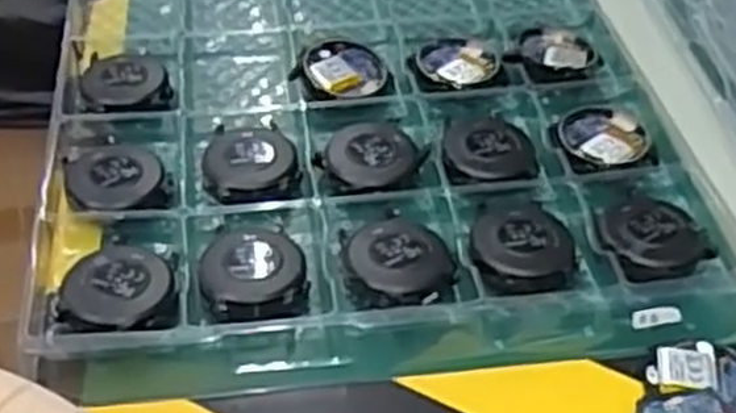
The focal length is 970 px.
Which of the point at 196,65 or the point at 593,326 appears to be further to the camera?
the point at 196,65

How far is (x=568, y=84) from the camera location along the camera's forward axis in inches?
19.84

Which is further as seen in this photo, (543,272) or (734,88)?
(734,88)

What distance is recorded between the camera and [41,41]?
0.79m

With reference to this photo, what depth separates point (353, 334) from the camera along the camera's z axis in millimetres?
381

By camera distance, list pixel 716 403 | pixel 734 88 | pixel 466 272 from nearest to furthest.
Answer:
pixel 716 403 → pixel 466 272 → pixel 734 88

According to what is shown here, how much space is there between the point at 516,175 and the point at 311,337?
0.433ft

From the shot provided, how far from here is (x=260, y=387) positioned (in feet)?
1.22

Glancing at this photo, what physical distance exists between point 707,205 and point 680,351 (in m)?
0.09

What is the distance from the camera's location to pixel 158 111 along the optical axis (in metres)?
0.48

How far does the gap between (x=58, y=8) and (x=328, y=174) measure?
0.43 meters

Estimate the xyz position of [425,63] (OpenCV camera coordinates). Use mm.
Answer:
(31, -77, 519)

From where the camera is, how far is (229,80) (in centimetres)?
51.7

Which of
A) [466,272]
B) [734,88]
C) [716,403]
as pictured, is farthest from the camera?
[734,88]

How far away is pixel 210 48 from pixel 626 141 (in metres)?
0.23

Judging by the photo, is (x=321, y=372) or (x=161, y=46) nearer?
(x=321, y=372)

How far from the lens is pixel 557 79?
1.654 ft

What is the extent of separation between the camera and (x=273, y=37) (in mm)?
531

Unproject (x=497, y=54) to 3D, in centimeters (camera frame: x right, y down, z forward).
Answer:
(7.1, -8.4, 53.2)

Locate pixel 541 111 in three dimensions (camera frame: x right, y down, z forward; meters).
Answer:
(0.090, -0.049, 0.497)

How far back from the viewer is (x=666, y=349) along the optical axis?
1.261 ft

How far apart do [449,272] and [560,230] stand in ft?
0.18

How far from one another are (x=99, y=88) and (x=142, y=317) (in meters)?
0.15
